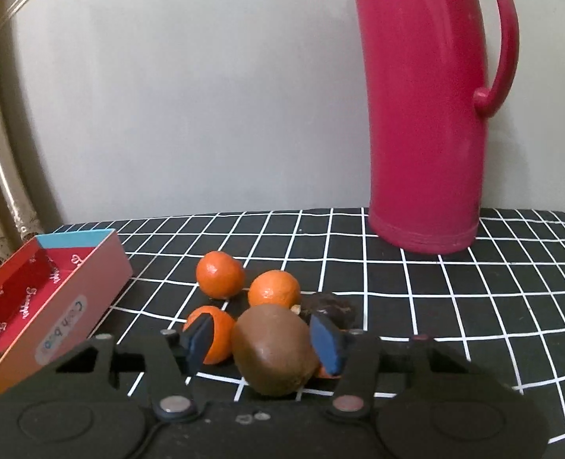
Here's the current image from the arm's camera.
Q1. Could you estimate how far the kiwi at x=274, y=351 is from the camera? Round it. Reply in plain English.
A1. Measured from the camera, the kiwi at x=274, y=351 is 15 centimetres away.

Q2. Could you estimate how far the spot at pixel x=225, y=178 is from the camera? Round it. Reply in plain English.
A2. Measured from the camera, the spot at pixel x=225, y=178 is 42 centimetres away.

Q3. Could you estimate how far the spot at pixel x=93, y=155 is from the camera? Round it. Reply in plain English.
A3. Measured from the camera, the spot at pixel x=93, y=155 is 45 centimetres away.

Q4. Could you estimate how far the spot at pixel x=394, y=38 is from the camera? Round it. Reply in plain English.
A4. Measured from the camera, the spot at pixel x=394, y=38 is 20 centimetres away.

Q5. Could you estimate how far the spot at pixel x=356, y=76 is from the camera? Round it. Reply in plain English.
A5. Measured from the camera, the spot at pixel x=356, y=76 is 32 centimetres away.

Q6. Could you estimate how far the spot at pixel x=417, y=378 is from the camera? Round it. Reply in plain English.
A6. Measured from the camera, the spot at pixel x=417, y=378 is 6 centimetres away.

